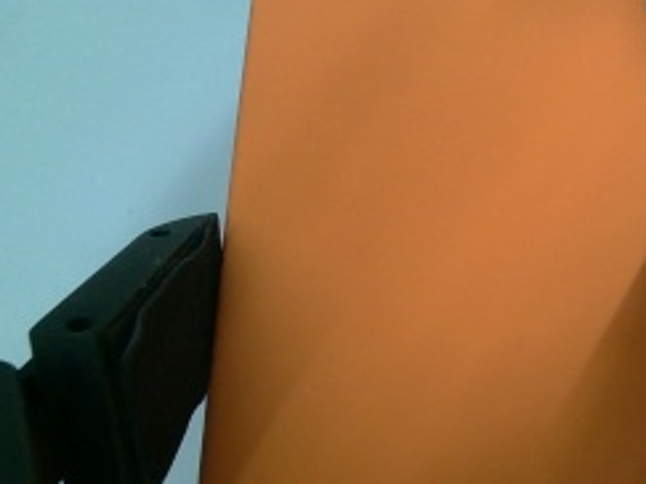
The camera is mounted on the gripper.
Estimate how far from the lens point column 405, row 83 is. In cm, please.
9.4
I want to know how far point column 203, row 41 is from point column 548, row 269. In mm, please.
238
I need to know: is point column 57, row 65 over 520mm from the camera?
no
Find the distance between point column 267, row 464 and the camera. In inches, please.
3.1
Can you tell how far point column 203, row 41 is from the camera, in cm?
28.1
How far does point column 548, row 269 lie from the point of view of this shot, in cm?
8.2
